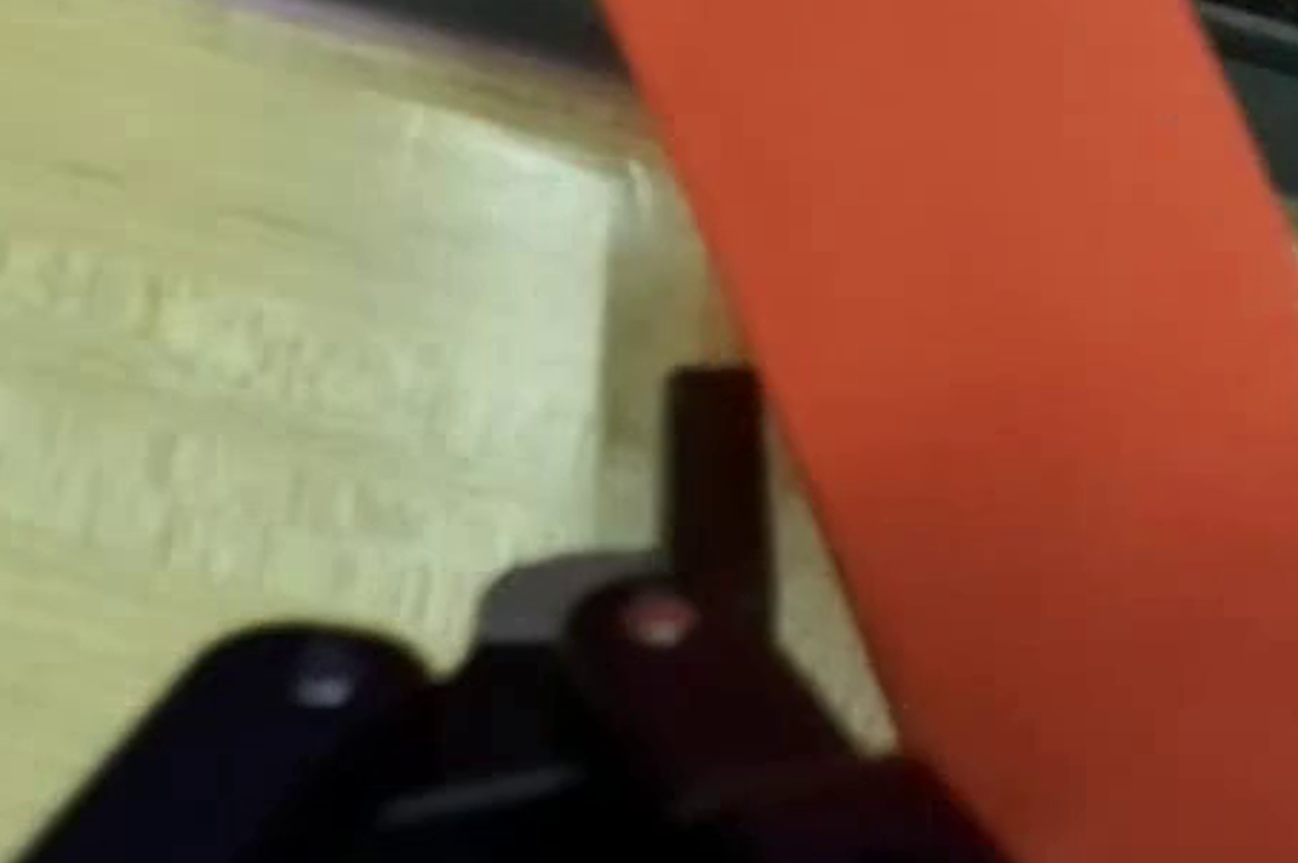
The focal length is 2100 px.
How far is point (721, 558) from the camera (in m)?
0.132
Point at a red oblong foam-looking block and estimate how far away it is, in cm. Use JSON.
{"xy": [930, 84], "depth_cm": 15.5}
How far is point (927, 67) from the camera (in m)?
0.155
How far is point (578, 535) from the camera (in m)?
0.187
